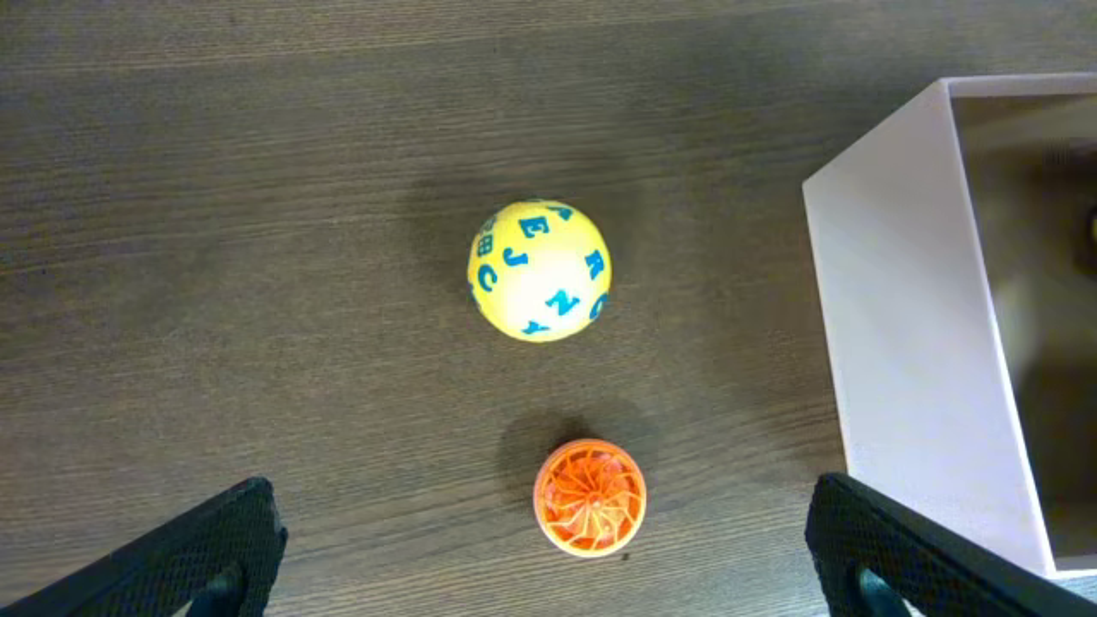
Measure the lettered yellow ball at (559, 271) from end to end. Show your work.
Physical size: about 6.3 cm
Endpoints: (468, 271), (611, 271)
Apparent size = 611 - 468 = 143 px
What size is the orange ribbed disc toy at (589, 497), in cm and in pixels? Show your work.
Physical size: about 5.1 cm
Endpoints: (589, 439), (589, 556)
Apparent size = 556 - 439 = 117 px
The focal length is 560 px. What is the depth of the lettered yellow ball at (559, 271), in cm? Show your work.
Depth = focal length * physical size / apparent size = 560 * 6.3 / 143 = 24.7 cm
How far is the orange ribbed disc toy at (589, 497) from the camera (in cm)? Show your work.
Depth = focal length * physical size / apparent size = 560 * 5.1 / 117 = 24.4 cm
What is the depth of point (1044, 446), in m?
0.300
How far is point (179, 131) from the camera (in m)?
0.295
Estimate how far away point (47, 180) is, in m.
0.284
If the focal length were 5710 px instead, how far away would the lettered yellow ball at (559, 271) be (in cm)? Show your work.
Depth = focal length * physical size / apparent size = 5710 * 6.3 / 143 = 251.6 cm
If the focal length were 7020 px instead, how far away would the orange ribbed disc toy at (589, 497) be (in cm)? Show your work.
Depth = focal length * physical size / apparent size = 7020 * 5.1 / 117 = 306.0 cm
